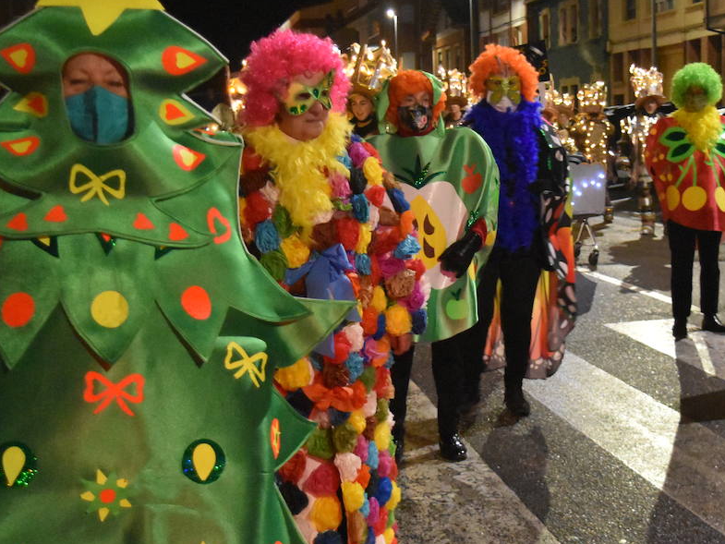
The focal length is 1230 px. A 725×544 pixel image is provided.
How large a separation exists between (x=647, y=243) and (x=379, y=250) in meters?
13.0

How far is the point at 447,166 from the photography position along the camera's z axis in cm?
621

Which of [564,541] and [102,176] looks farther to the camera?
[564,541]

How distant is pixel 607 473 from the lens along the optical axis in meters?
6.09

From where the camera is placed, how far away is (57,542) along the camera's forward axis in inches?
111

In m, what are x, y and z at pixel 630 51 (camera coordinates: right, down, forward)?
(10.00, -8.25, 45.54)

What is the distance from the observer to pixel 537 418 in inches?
287

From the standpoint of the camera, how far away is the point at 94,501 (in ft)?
9.22

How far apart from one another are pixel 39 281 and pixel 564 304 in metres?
5.33

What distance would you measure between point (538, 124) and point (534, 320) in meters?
1.41

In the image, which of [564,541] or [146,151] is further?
[564,541]

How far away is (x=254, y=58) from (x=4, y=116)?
5.43ft

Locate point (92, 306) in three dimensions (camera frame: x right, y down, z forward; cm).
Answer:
(-60, 8, 280)

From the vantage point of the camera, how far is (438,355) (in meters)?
6.29

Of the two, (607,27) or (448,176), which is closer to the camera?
(448,176)

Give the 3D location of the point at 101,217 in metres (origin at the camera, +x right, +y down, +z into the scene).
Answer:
(-0.58, -0.12, 2.82)

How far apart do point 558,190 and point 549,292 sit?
982 mm

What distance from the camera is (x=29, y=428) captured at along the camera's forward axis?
111 inches

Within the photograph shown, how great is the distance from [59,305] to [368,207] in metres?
1.84

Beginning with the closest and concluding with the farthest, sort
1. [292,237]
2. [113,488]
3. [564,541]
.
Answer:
[113,488], [292,237], [564,541]

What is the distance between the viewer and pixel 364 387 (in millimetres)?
4343

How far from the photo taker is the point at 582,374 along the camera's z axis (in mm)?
8516

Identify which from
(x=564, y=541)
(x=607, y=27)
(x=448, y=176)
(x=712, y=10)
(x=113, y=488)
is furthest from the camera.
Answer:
(x=607, y=27)
